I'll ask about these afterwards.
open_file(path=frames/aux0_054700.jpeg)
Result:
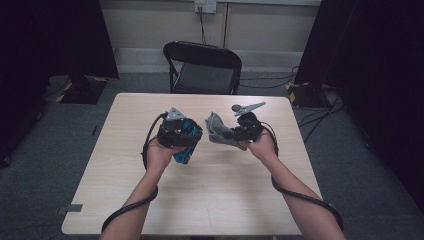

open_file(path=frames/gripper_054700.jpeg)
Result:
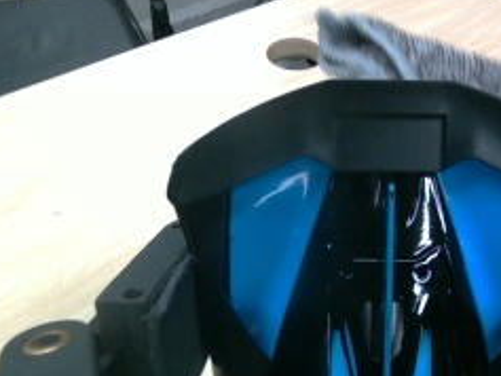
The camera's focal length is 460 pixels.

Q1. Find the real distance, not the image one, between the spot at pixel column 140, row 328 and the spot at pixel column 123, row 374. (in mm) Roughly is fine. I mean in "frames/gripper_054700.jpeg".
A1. 7 millimetres

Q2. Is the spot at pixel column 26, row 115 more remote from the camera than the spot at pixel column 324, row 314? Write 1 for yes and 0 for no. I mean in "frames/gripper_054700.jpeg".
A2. 1

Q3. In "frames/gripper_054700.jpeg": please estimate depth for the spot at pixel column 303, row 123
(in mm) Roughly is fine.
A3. 71 millimetres

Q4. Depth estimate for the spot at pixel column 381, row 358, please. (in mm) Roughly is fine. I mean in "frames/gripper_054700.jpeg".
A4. 68 millimetres

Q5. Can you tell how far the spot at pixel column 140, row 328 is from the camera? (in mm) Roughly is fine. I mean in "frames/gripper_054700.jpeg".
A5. 64 millimetres

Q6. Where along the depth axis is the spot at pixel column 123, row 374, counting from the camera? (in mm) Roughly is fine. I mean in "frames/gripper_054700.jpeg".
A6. 65 millimetres

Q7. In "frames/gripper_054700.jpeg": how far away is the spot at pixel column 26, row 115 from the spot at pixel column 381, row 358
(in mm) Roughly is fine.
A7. 349 millimetres

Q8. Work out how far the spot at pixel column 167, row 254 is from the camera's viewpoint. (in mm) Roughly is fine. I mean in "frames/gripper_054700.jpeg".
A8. 79 millimetres

